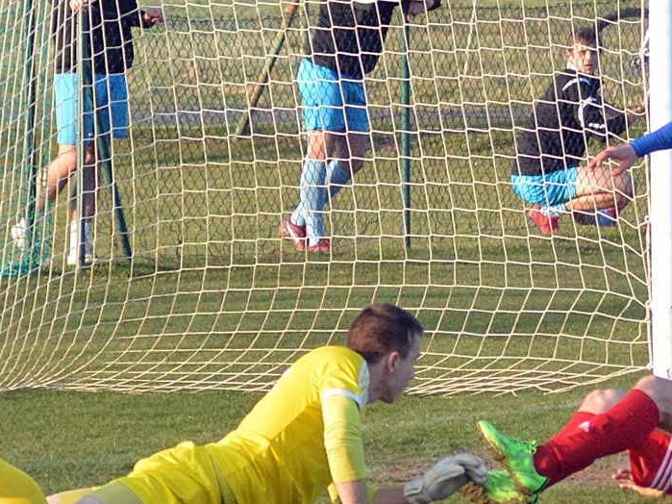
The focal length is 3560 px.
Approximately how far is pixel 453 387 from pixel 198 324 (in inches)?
120

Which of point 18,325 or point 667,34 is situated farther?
point 18,325

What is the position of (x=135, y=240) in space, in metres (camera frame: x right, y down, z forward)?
(-1.17, -0.06, 20.81)

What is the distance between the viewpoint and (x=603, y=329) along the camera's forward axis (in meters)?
17.0

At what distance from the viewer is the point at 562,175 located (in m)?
18.7

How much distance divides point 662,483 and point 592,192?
735cm

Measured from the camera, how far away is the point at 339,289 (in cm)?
1906

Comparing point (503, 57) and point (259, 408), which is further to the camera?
point (503, 57)

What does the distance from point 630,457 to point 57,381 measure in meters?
5.03

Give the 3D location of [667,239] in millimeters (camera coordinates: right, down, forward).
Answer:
(1176, -43, 12624)

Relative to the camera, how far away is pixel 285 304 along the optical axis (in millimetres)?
18318

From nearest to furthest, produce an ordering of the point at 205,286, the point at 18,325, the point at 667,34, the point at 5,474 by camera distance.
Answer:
the point at 5,474, the point at 667,34, the point at 18,325, the point at 205,286

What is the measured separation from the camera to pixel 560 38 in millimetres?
23807

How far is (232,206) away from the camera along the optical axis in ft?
66.4

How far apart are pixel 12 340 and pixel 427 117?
4903 mm

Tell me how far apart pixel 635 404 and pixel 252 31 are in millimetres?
11084

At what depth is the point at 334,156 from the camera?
61.6 feet

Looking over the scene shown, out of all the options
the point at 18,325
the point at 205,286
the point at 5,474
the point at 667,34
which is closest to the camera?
the point at 5,474

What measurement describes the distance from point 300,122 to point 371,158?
1.15 meters

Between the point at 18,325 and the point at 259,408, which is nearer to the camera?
the point at 259,408

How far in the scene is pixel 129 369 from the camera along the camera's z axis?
51.2 ft

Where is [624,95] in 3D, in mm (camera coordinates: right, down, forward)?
(1304, -706, 16095)

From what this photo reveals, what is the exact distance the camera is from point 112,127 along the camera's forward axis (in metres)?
17.9
